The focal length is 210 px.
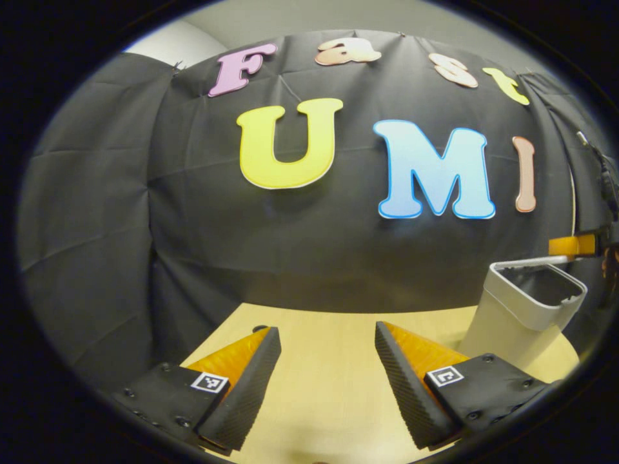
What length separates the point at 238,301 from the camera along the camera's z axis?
2.294 feet

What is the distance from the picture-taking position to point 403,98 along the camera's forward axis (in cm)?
45.8

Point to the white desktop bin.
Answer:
[512, 322]

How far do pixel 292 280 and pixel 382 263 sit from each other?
28.3cm

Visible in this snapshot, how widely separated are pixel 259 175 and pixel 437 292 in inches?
27.53

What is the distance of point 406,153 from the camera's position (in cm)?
48.8

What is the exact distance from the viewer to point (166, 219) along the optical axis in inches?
27.77

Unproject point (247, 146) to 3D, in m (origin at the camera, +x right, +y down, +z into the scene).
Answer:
(-0.200, -0.306, 0.581)

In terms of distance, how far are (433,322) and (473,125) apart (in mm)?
737

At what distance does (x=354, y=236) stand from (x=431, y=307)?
390 millimetres

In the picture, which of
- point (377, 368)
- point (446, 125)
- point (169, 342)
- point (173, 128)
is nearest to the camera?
point (377, 368)

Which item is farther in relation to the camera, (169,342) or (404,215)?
(169,342)

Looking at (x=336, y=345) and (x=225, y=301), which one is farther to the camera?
(x=225, y=301)

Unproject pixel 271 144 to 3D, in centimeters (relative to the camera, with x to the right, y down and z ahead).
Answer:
(-11.9, -30.2, 56.6)

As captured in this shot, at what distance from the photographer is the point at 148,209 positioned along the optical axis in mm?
719

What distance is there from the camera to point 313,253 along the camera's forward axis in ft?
1.972

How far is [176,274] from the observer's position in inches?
29.38

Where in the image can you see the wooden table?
[322, 399]

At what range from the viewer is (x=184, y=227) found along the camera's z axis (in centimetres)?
68.8
